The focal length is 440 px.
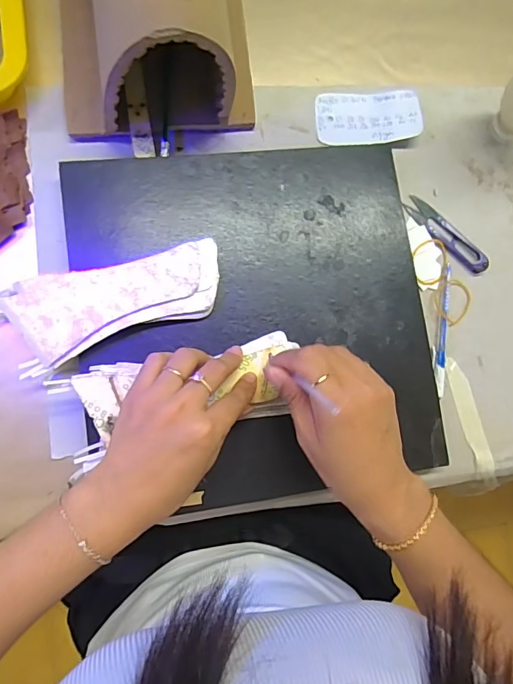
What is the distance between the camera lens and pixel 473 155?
1.472 feet

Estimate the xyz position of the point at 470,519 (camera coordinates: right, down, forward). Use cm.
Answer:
(64.5, 53.4, 132.0)

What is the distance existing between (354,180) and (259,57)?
150 mm

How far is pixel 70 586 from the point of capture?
0.275 meters

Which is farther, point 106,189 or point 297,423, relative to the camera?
point 106,189

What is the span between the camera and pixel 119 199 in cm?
37.9

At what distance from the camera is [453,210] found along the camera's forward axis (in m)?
0.442

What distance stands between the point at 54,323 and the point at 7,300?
0.043 m

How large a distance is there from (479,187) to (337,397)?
31.1 centimetres

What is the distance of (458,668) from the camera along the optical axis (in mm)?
205

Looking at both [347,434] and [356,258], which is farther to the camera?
[356,258]

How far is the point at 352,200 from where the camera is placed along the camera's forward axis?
0.402 meters

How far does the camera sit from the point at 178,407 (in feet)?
0.917

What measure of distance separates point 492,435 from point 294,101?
14.84 inches

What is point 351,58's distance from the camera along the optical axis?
43.9cm

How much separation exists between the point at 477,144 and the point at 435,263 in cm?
13.6

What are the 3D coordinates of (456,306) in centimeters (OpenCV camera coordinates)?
(19.7, -3.4, 43.2)

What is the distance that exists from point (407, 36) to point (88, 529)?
1.757ft

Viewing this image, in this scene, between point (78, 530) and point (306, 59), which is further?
point (306, 59)

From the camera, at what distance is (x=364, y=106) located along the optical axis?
1.420ft

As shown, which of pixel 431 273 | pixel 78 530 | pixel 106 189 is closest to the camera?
pixel 78 530

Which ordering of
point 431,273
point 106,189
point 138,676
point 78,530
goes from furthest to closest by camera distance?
point 431,273 → point 106,189 → point 78,530 → point 138,676

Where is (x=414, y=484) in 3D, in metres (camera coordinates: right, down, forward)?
(0.110, 0.098, 0.304)
